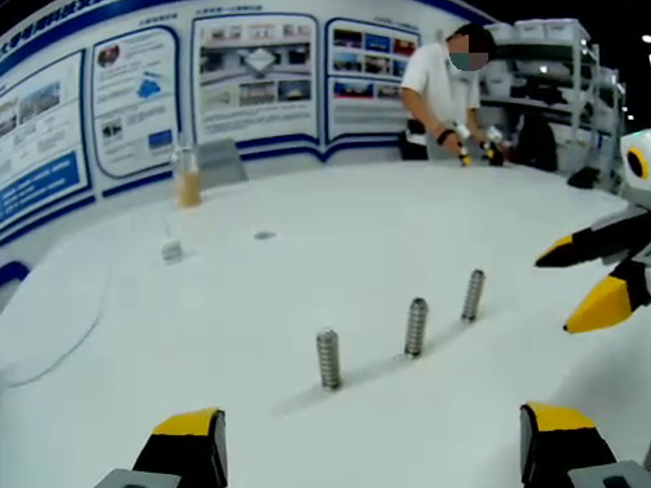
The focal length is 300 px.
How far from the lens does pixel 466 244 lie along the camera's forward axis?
458 mm

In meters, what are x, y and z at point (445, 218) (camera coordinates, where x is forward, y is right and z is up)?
(0.573, 0.246, 0.055)

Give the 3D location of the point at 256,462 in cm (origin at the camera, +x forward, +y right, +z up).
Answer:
(16.0, -5.4, -14.8)

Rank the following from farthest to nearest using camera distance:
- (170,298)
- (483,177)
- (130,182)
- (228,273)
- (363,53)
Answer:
(363,53) → (130,182) → (483,177) → (228,273) → (170,298)

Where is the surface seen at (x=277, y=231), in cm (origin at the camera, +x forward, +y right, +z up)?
(55.3, -9.1, 2.4)

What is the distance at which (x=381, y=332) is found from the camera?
0.912ft

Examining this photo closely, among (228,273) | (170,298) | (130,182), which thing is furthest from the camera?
(130,182)

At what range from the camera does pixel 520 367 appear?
208 mm

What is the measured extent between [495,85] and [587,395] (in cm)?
281.6

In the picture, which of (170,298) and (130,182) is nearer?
(170,298)

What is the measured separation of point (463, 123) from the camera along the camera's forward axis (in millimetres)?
1406

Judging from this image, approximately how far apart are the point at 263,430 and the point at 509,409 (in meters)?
0.19

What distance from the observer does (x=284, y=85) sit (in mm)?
1999

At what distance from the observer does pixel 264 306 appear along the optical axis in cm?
33.3

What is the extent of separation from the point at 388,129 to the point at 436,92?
122.2 cm

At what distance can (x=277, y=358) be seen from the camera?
0.26 metres

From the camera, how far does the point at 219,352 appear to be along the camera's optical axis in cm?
26.6

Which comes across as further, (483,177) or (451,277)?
(483,177)

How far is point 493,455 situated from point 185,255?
52.0 centimetres

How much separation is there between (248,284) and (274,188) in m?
0.57

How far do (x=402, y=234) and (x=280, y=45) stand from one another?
6.774ft

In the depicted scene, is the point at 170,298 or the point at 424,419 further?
the point at 170,298

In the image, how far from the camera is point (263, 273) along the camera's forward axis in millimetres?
407
